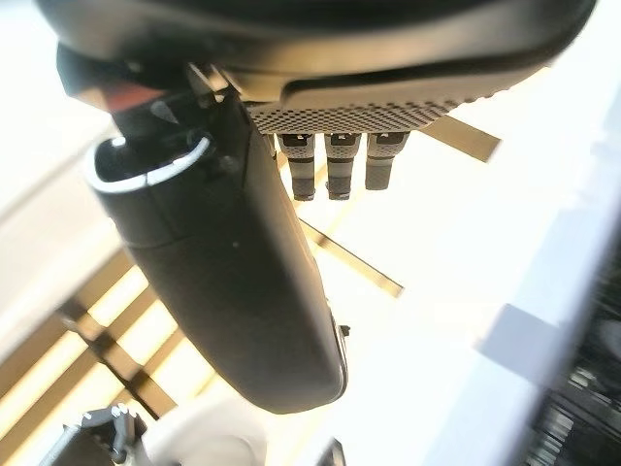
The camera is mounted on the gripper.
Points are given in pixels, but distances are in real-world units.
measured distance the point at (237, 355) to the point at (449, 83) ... 78 mm
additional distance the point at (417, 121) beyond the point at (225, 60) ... 29 mm
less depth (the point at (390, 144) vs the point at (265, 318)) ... The point at (265, 318)
